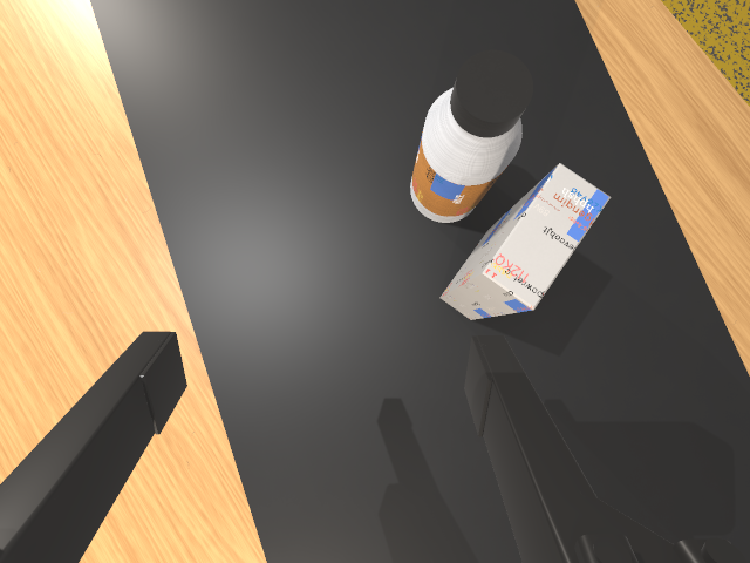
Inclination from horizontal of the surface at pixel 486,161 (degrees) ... 67
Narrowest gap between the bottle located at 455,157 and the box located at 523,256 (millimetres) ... 16
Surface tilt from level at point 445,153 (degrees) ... 67
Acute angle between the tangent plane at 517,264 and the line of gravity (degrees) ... 90
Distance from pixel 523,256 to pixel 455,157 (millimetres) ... 57
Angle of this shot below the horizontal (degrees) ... 83
